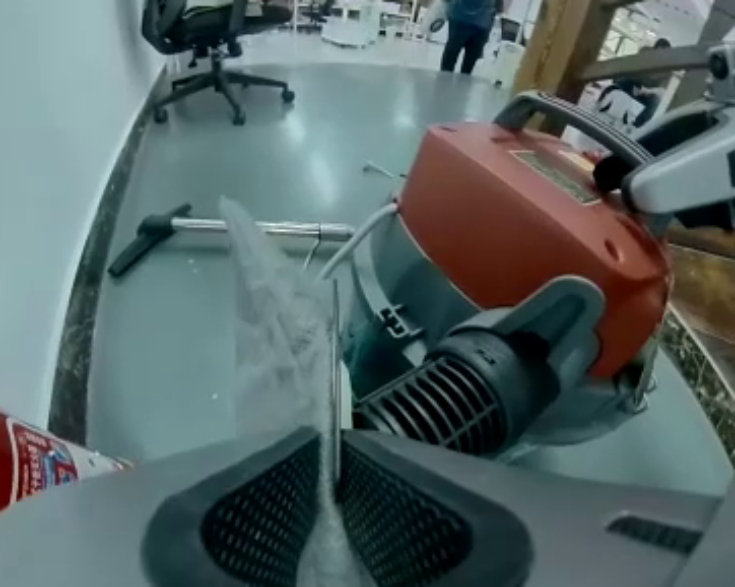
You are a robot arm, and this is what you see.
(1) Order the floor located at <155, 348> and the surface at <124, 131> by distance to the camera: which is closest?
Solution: the floor located at <155, 348>
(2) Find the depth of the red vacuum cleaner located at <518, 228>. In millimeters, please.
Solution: 144 millimeters
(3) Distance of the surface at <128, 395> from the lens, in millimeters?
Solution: 413 millimeters
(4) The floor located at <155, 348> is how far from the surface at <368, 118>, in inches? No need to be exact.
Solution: 52 inches
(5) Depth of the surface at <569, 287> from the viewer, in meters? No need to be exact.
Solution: 0.11 meters
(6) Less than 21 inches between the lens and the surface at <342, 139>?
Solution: nope
